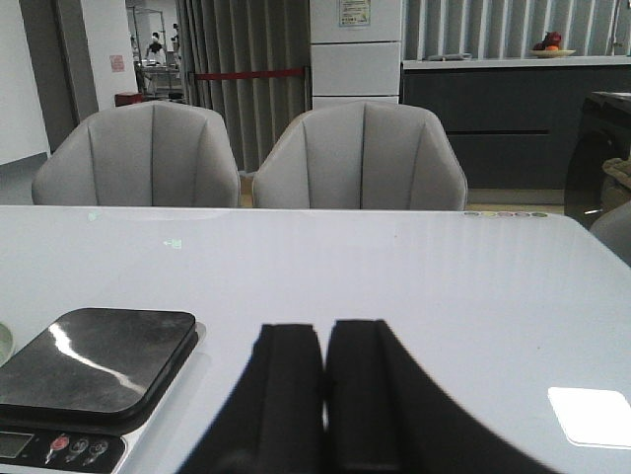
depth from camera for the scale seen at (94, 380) 380 mm
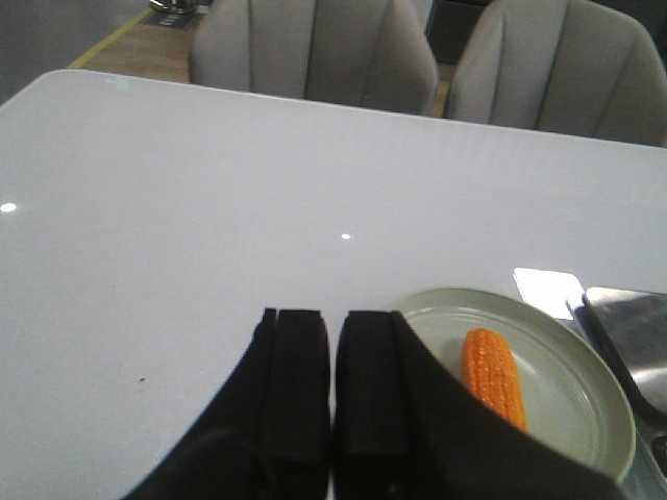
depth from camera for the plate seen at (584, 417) 393 mm
